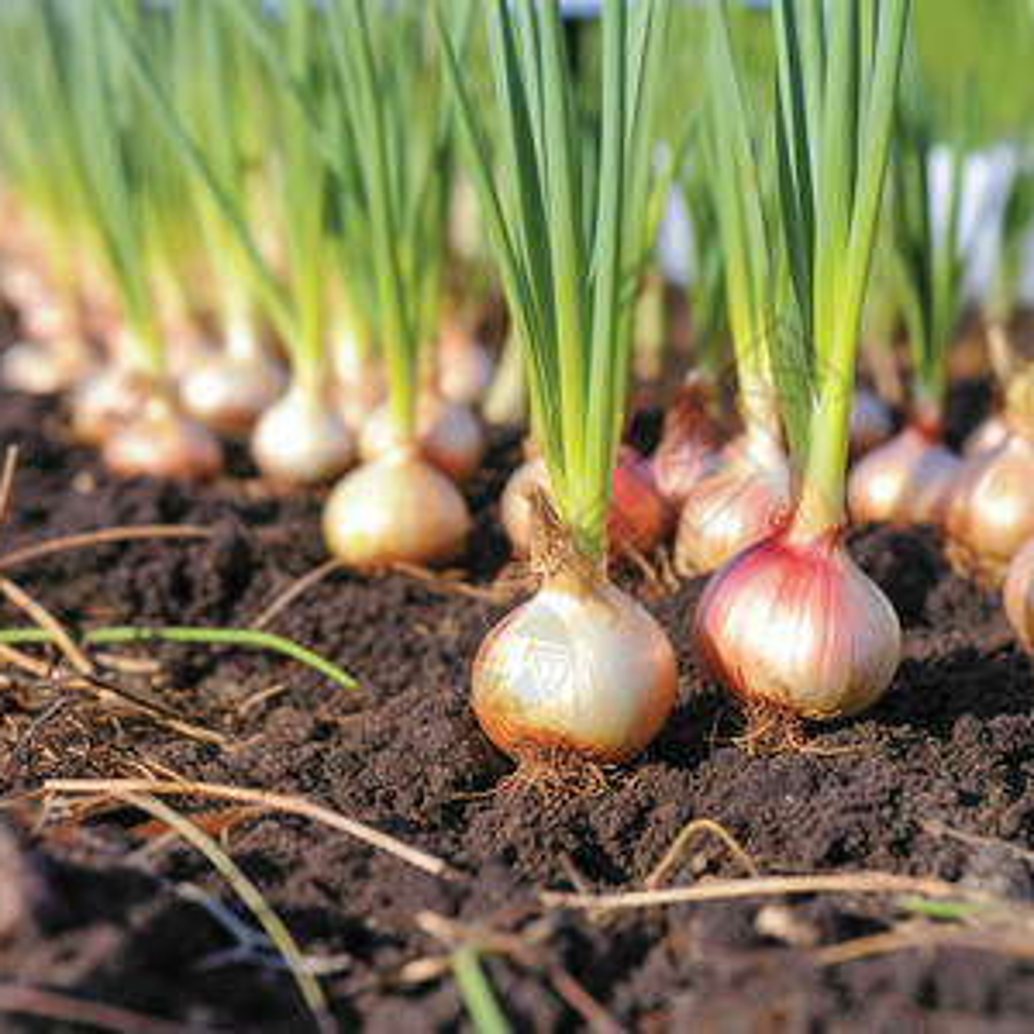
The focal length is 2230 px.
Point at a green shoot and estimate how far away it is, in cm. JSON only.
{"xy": [194, 639], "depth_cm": 71.4}
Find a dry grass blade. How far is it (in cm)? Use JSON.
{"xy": [753, 890], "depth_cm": 54.7}
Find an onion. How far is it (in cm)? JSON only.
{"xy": [573, 663], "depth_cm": 58.8}
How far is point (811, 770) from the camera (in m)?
0.597
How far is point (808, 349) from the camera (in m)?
0.617
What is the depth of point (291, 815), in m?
0.589
